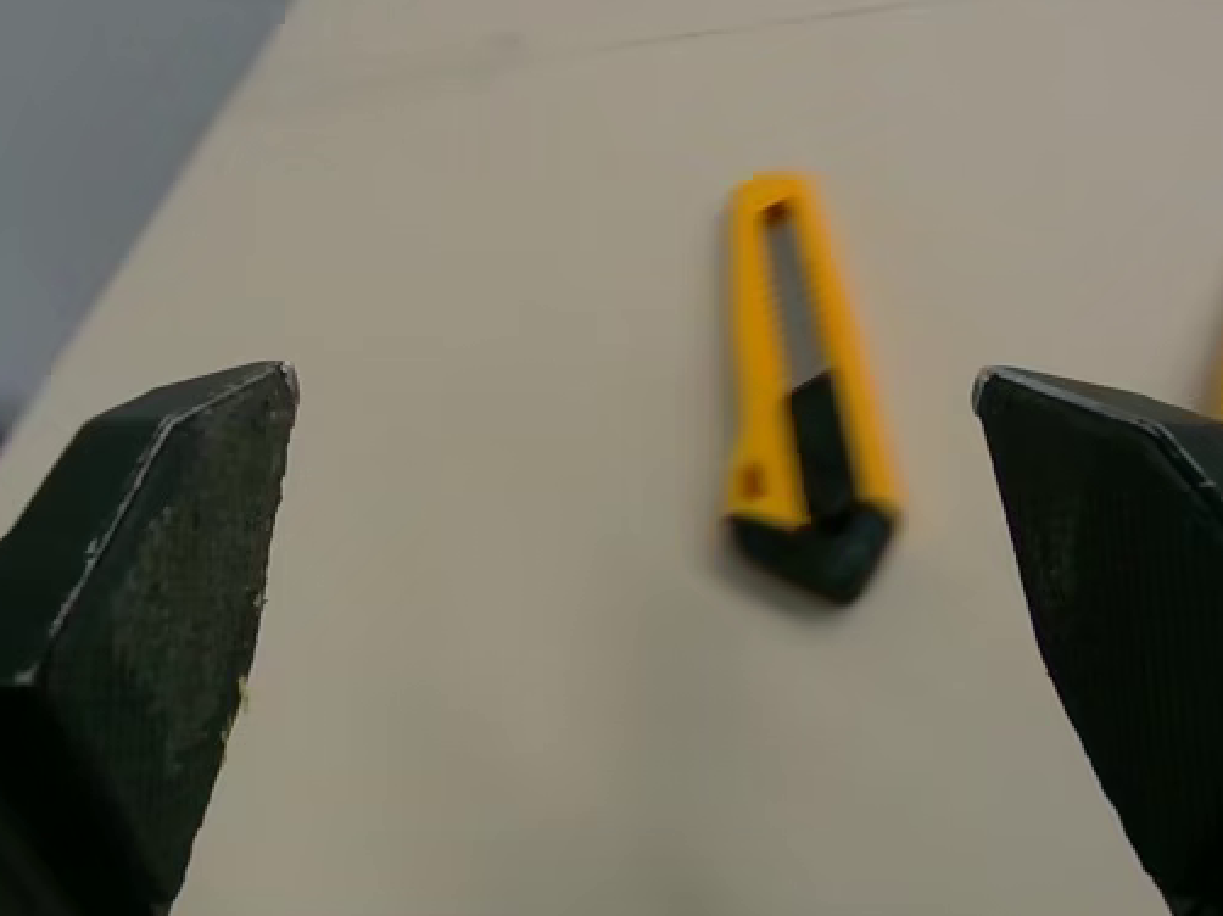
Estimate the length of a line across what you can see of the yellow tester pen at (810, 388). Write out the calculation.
Actual size ~ 3.0 cm
Edge pixels: (736, 388), (873, 388)
Apparent size = 873 - 736 = 137 px
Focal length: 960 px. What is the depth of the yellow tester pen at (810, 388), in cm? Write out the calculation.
Depth = focal length * actual size / apparent size = 960 * 3.0 / 137 = 21.0 cm
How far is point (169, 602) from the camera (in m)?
0.068
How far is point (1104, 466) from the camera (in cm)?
7.6
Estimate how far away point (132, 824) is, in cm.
6.2
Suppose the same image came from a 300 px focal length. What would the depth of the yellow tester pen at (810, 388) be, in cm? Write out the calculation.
Depth = focal length * actual size / apparent size = 300 * 3.0 / 137 = 6.6 cm
